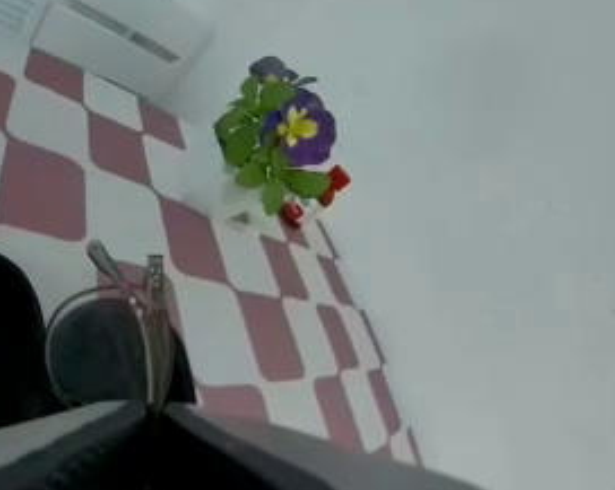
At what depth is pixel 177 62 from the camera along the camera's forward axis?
68.6cm

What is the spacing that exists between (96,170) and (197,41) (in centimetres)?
59.9

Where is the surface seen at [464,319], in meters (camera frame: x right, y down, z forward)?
(0.217, 0.098, 0.491)

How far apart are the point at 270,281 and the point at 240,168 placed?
138 millimetres

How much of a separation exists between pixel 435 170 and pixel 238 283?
38.5 cm

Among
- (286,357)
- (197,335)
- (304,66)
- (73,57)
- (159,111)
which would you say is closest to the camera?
(197,335)

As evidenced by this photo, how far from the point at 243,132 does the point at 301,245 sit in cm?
25.1

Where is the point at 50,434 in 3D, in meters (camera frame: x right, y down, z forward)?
(-0.061, 0.052, 0.065)

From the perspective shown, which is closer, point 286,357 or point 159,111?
point 286,357

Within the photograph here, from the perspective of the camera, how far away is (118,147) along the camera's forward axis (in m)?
0.27

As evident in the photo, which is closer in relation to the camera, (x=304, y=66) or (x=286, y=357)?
(x=286, y=357)

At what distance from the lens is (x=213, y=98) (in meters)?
0.82

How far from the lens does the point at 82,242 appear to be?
18.3 centimetres

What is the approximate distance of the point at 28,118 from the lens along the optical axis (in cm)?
19.1

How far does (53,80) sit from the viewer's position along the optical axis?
0.24 metres

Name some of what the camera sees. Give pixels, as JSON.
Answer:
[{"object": "glasses", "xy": [96, 337]}]

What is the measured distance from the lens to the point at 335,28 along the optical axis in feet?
2.30

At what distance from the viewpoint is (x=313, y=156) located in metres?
0.27
